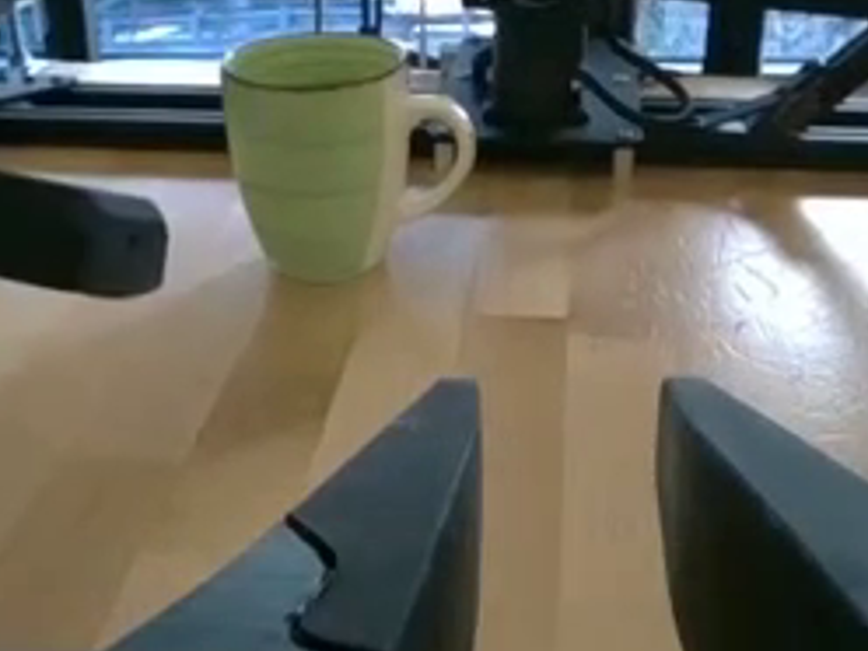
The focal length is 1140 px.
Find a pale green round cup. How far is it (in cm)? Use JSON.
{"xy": [323, 113], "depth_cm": 50.8}
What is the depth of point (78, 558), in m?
0.38
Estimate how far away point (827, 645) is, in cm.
6.5
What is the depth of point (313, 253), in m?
0.55
